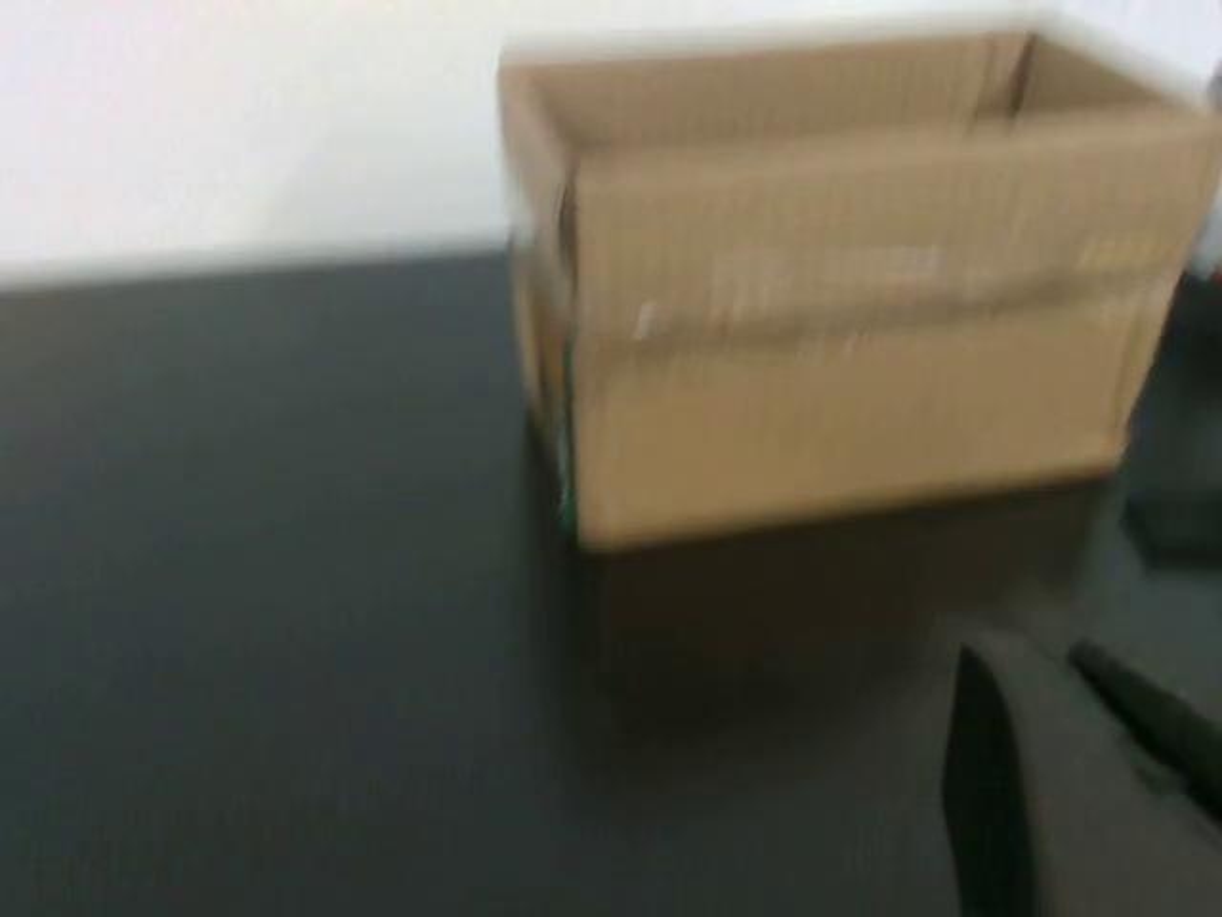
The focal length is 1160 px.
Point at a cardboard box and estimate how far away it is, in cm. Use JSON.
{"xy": [842, 277], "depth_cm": 32.9}
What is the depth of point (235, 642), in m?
0.334
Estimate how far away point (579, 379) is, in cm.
33.9
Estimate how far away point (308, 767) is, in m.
0.296
